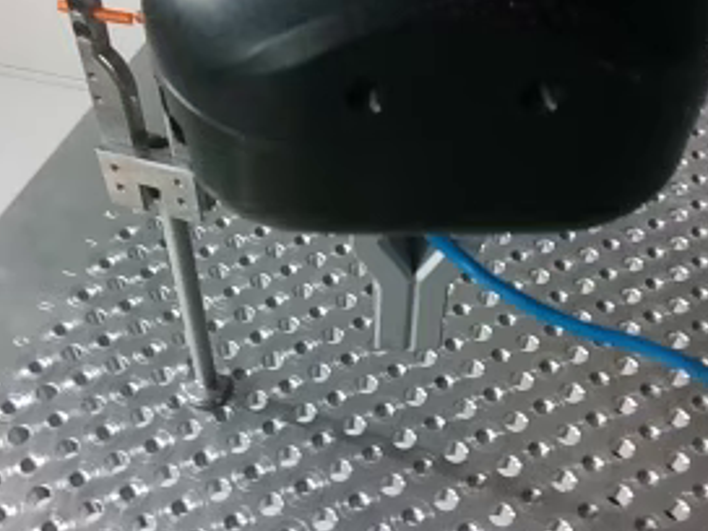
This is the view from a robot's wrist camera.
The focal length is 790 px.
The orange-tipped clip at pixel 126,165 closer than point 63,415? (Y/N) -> Y
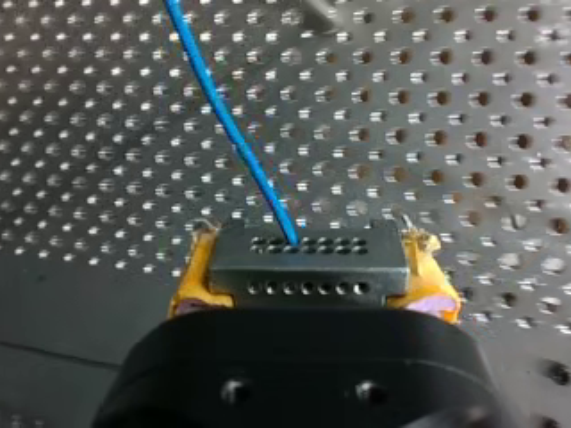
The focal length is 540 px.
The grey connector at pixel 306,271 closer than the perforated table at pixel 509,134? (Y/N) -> Y
